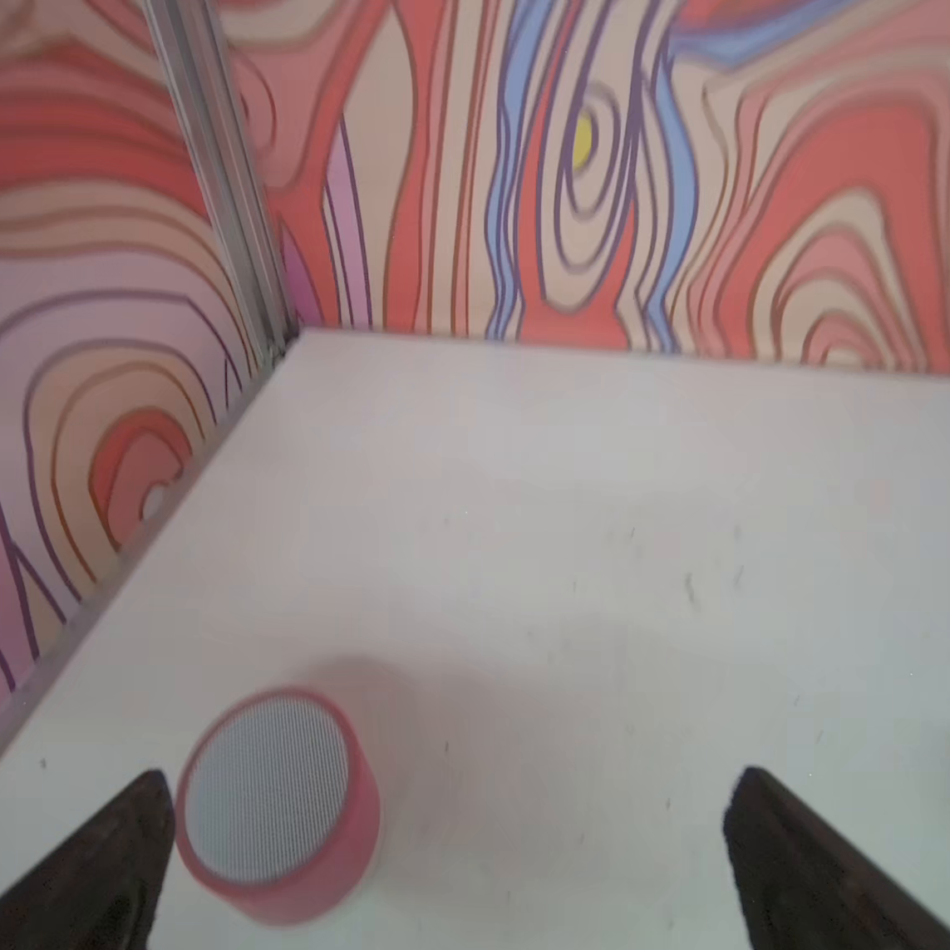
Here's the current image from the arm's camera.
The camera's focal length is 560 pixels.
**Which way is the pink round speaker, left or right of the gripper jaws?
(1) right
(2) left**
2

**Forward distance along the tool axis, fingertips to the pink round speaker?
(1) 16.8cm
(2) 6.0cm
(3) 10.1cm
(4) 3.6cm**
2

